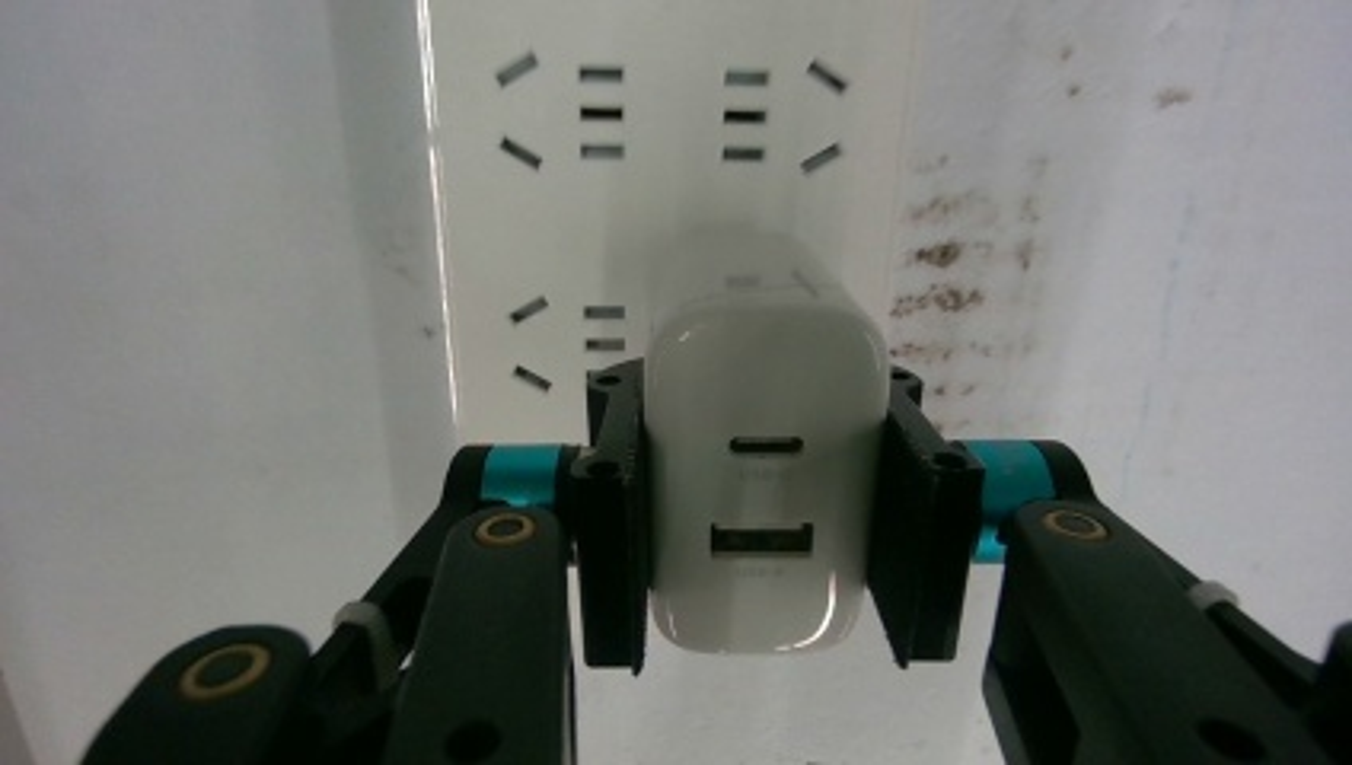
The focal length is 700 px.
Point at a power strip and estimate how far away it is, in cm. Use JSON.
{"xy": [645, 119], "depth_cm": 12.2}
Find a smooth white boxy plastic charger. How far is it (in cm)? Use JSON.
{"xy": [766, 352], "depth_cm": 8.4}
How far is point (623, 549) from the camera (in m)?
0.080
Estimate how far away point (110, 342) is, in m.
0.157
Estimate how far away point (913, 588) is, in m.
0.082
